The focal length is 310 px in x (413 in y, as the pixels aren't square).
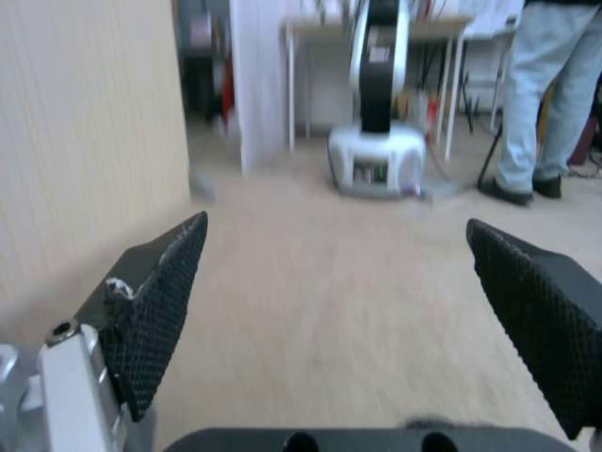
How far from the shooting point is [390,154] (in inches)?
56.29
